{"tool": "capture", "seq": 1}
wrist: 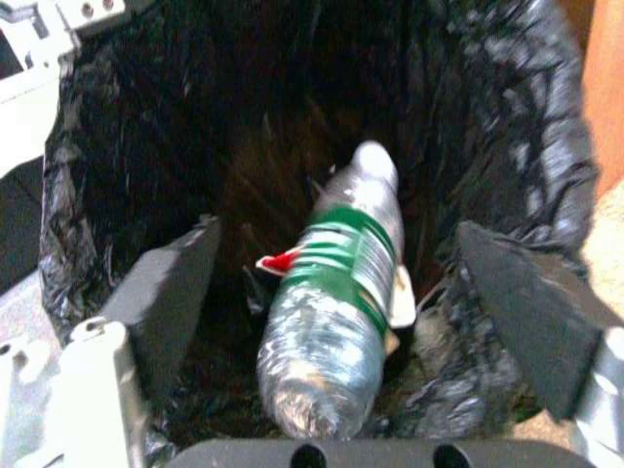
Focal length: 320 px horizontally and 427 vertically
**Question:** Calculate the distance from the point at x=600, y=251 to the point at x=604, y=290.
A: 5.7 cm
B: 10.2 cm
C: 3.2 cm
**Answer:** A

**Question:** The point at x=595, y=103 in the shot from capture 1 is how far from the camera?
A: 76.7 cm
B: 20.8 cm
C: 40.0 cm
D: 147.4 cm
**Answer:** C

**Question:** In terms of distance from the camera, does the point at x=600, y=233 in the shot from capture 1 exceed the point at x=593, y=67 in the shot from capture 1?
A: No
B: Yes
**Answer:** B

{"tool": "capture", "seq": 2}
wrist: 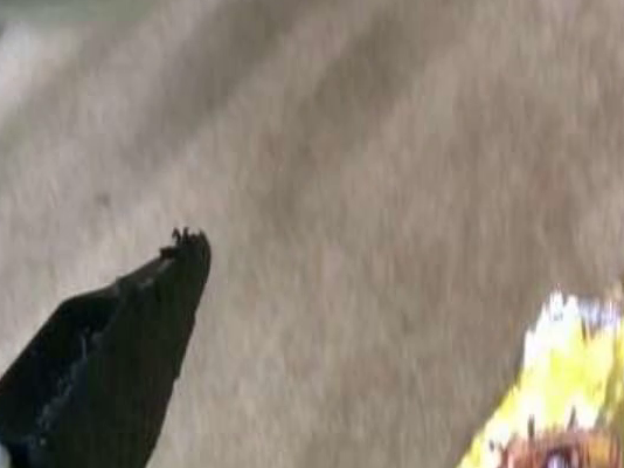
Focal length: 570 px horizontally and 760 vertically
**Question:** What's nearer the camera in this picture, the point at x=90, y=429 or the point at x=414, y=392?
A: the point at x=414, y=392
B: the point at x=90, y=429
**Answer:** B

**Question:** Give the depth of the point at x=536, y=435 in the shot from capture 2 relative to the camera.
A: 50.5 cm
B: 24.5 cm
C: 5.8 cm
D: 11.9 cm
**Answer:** B

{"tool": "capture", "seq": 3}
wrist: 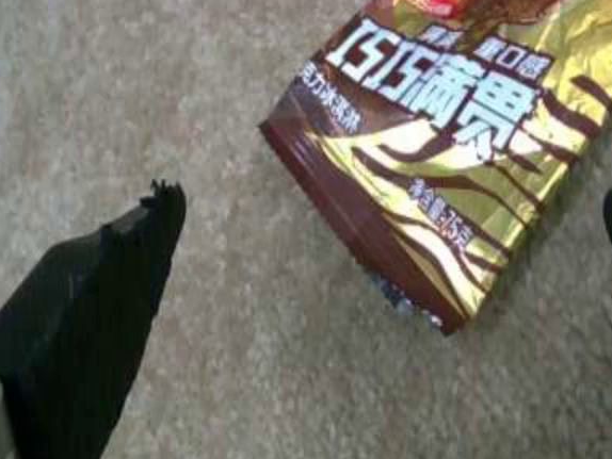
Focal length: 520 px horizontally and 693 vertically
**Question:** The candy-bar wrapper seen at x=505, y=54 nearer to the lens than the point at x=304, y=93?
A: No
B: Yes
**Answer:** B

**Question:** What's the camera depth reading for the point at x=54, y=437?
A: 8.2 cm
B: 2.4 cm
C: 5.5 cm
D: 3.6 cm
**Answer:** A

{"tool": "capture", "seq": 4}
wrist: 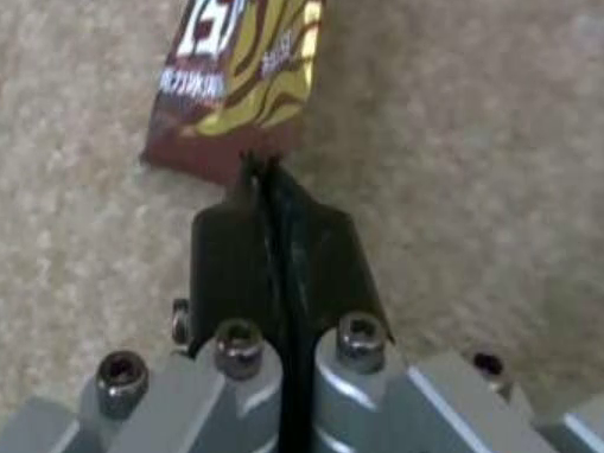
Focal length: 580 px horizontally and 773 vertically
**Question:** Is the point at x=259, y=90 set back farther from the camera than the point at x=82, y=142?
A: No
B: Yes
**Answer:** A

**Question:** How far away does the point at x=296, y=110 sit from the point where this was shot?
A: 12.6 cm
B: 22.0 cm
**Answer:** A

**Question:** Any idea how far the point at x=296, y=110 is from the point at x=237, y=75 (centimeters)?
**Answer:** 2.3 cm

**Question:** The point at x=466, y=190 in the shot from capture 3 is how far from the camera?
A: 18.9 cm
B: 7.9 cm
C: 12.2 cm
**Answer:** C

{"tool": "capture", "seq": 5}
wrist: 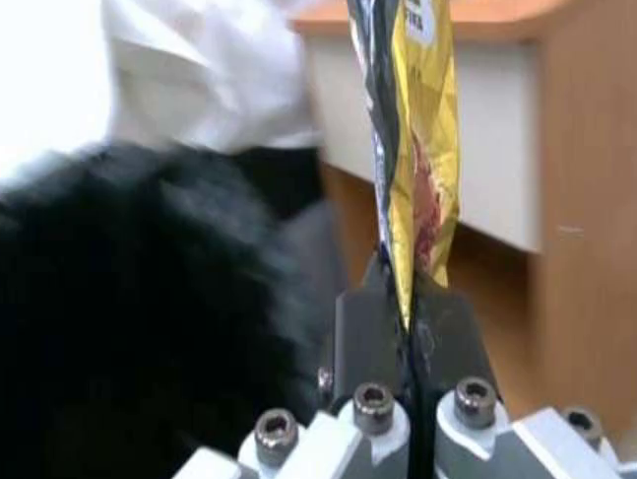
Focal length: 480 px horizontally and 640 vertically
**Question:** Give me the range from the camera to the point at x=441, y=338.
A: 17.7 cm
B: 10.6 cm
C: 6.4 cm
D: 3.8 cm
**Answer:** B

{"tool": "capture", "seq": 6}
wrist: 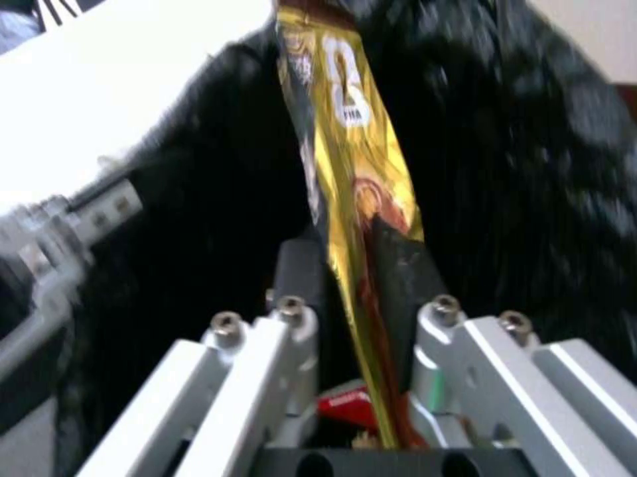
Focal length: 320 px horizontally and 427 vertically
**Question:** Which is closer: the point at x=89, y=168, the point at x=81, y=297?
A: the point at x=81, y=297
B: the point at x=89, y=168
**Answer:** A

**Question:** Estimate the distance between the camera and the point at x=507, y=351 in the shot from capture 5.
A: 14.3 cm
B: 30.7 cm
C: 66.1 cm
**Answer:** C

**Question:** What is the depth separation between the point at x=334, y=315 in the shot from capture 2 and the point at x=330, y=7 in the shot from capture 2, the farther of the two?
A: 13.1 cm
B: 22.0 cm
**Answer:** A

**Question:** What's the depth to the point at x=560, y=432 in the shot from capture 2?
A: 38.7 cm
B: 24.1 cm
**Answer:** B

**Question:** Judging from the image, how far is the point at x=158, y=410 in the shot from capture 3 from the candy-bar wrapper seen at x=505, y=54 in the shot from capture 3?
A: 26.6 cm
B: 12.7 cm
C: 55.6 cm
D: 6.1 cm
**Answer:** B

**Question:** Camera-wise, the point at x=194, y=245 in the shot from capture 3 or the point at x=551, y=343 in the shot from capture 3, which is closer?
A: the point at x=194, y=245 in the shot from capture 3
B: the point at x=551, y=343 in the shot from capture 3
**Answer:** B

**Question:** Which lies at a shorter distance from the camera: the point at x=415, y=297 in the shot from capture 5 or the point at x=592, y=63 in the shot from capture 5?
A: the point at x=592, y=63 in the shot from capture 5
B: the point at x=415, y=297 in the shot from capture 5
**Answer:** B

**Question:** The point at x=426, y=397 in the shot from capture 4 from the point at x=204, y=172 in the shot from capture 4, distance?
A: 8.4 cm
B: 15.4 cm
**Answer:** A

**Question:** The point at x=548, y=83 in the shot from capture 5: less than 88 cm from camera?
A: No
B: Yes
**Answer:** B

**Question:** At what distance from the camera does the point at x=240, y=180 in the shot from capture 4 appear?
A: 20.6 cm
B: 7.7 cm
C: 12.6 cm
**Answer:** C

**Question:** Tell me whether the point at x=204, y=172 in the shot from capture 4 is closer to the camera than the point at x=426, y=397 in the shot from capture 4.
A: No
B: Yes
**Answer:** A

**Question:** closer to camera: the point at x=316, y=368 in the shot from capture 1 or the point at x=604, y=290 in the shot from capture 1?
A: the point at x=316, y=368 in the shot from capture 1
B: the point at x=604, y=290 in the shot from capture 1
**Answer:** A

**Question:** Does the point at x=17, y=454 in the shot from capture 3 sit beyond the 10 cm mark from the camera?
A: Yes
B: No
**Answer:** B

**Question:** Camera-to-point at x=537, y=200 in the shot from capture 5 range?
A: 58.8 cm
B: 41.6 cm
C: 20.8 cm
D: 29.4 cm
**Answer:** B

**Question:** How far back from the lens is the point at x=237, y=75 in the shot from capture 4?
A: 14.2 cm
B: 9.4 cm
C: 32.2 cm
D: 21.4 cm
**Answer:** A

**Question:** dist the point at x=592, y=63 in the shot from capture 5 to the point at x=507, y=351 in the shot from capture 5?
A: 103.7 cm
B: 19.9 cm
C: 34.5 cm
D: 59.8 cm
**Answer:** C

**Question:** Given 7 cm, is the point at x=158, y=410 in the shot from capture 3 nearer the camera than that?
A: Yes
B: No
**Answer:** B

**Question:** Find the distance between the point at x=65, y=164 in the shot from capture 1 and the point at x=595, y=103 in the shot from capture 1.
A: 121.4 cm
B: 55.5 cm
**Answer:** B

